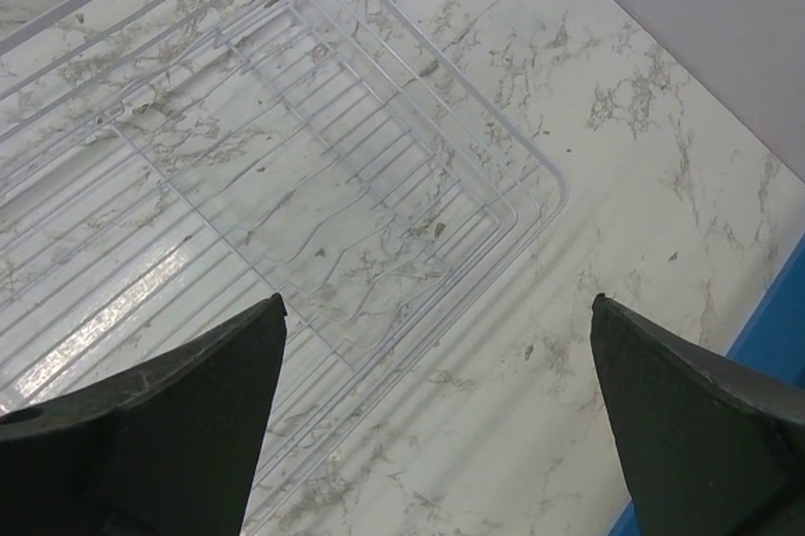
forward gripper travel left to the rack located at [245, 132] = 28 cm
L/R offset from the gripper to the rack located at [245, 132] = 16 cm left
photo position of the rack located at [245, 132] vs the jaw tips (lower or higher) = higher
